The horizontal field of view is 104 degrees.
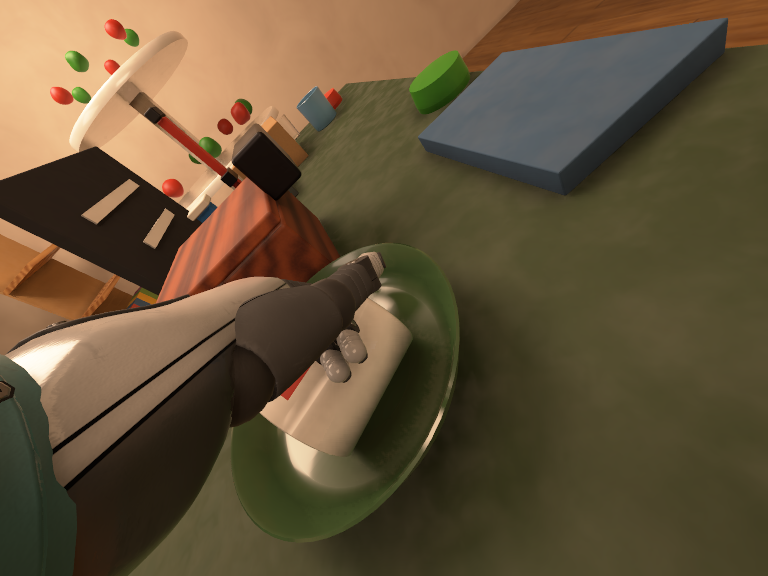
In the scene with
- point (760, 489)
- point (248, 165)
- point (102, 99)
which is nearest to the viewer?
point (760, 489)

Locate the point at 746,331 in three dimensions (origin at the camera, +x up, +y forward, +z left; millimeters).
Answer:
(-24, 165, -199)

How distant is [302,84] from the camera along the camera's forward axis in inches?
99.46

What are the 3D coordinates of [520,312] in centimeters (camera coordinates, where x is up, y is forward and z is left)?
(-2.0, 24.9, -11.4)

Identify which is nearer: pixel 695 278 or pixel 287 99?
pixel 695 278

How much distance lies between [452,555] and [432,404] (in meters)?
0.090

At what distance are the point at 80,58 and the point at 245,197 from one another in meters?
1.492

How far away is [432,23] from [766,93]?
326.3cm

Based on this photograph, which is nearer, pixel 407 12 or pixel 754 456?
pixel 754 456

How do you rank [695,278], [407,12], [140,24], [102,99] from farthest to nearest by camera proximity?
[407,12] > [140,24] > [102,99] > [695,278]

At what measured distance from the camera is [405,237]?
0.406 m

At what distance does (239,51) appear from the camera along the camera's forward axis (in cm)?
227.9

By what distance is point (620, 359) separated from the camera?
0.192 meters

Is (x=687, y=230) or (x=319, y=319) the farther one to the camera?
(x=687, y=230)

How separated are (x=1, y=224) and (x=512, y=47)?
4.184 m

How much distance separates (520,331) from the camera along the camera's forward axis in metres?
0.241

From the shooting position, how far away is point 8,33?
1854 millimetres

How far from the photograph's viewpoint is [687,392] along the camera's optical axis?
166 millimetres

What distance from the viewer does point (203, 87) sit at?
230.9 centimetres

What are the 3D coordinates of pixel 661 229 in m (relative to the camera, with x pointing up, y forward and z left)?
(0.043, 0.219, -0.203)

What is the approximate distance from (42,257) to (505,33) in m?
3.927

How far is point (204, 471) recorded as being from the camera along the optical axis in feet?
0.202

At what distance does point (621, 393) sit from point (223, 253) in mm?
374
